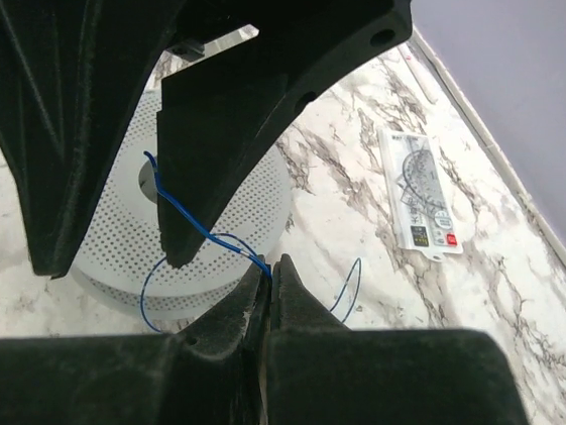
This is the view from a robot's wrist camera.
The spot at <532, 376> is how far from the camera? Roughly is fine. -> 39cm
Find the distance between the spot at <466, 46> and the camera. Roughly is fine. -> 60cm
In this picture, how far from the camera is the spot at <229, 250>? Roughly is fine. -> 31cm
How far is the spot at <548, 235> located from the spot at <386, 222>? Roughly is fine. -> 24cm
From the viewpoint of this shot, is the spot at <548, 235> under 20cm away? -> No
Where along the depth axis is the spot at <413, 264>, counting from the camera? Roughly is fine. -> 43cm
In this picture, how far from the camera is the spot at <386, 222>? Roughly is fine. -> 44cm
